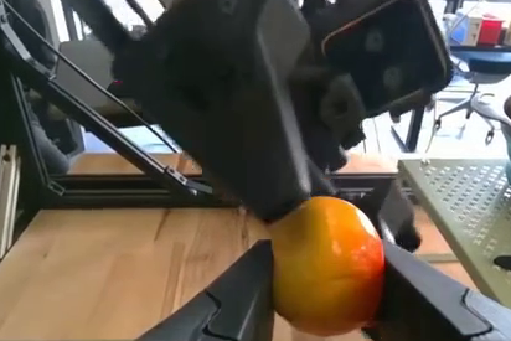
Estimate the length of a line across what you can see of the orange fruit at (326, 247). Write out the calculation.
Actual size: about 3.2 cm
Opposite edges: (323, 196), (333, 335)
Size in the image = sqrt((333 - 323)^2 + (335 - 196)^2) = 139 px
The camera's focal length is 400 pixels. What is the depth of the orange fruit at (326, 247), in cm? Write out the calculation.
Distance = focal length * actual size / size in the image = 400 * 3.2 / 139 = 9.2 cm
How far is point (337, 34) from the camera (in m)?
0.169
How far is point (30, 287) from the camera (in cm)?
47.0
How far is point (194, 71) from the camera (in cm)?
11.6
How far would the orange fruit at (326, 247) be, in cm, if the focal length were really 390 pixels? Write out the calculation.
Distance = focal length * actual size / size in the image = 390 * 3.2 / 139 = 9.0 cm
